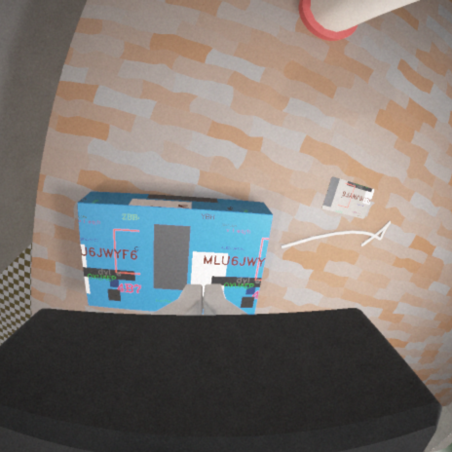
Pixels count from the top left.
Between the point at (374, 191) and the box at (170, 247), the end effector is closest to the box at (170, 247).
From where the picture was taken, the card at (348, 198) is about forty-five centimetres away.
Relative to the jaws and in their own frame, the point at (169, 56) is six centimetres left, twenty-two centimetres up and twenty-five centimetres forward.
